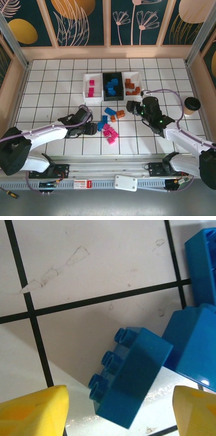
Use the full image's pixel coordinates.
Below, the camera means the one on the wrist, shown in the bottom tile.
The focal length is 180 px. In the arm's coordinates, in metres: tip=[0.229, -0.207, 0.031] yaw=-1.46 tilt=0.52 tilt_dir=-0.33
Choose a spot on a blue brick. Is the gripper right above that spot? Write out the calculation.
Blue brick: at (130, 375)
Spot straight below the gripper: (120, 393)
Gap right in the image: about 0.003 m
Gap up in the image: about 0.012 m
Image right, in the arm's axes = (cos(yaw), sin(yaw)) = (cos(-1.46), sin(-1.46)) = (0.111, -0.994)
Image up, in the arm's axes = (-sin(yaw), cos(yaw)) = (0.994, 0.111)
Move = gap right * image right + gap up * image up = 0.003 * (0.111, -0.994) + 0.012 * (0.994, 0.111) = (0.012, -0.002) m
Target = tip + move = (0.229, -0.207) + (0.012, -0.002) = (0.241, -0.209) m
Length of the move = sqrt(0.012^2 + (-0.002)^2) = 0.012 m
Lined up (within 0.02 m)? 0.012 < 0.02, so yes
